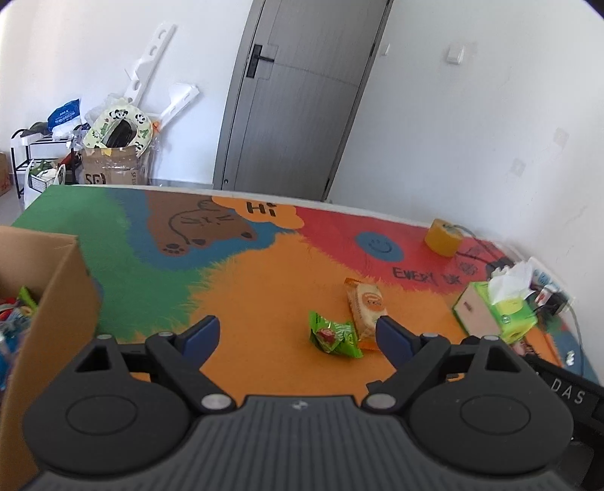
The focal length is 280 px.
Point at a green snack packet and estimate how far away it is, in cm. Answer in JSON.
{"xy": [332, 336], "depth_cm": 26.2}
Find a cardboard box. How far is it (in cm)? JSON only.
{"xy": [508, 319], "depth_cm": 29.8}
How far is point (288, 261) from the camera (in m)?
0.38
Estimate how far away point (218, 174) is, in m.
1.84
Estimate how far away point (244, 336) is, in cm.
26.6
